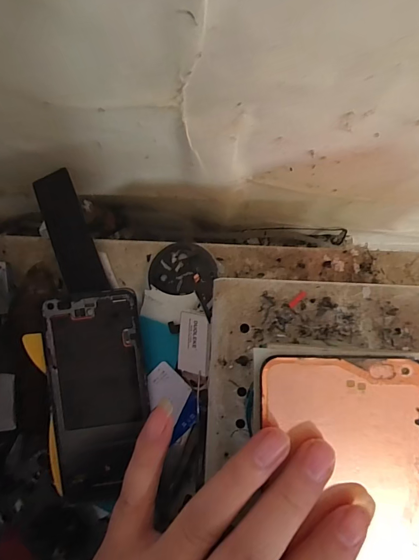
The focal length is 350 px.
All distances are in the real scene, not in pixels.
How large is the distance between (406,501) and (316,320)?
0.318ft

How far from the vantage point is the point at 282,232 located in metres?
0.469

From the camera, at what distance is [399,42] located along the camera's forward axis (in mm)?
143

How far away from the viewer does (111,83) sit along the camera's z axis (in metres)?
0.185

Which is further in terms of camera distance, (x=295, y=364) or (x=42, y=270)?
(x=42, y=270)

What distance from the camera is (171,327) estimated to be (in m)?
0.289

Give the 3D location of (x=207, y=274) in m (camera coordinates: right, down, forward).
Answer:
(-0.002, -0.005, 0.292)

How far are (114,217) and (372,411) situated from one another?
0.343m

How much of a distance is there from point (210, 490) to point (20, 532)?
0.248m

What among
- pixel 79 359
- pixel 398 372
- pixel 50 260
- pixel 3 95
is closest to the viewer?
pixel 398 372

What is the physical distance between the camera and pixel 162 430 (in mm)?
164

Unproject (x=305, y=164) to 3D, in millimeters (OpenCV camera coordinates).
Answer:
(73, -88, 269)

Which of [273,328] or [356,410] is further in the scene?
[273,328]

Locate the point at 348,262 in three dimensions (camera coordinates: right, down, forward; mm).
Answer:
(113, -14, 286)

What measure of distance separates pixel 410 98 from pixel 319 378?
151 millimetres

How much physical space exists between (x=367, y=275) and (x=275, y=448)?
0.183 meters

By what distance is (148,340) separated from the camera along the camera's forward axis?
28.1 centimetres

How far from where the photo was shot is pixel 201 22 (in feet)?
0.452

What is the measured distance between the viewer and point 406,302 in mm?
211

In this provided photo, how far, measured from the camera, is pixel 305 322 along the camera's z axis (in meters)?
0.215

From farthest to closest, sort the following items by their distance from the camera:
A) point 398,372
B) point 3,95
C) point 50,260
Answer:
point 50,260, point 3,95, point 398,372

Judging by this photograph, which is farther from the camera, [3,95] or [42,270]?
[42,270]

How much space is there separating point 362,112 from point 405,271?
0.143 meters
